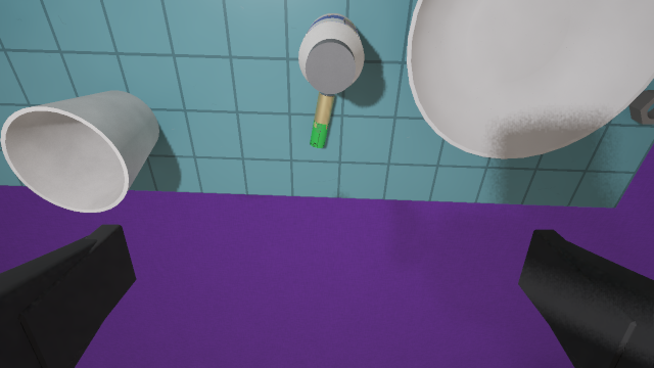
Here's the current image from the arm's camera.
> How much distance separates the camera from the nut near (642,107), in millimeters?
approx. 285 mm
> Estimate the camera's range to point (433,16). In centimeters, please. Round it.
approx. 25 cm
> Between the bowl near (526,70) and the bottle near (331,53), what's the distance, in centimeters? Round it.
approx. 18 cm
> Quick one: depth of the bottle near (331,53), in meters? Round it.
approx. 0.20 m
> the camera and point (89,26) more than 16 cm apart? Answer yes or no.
yes
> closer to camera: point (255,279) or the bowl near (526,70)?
the bowl near (526,70)
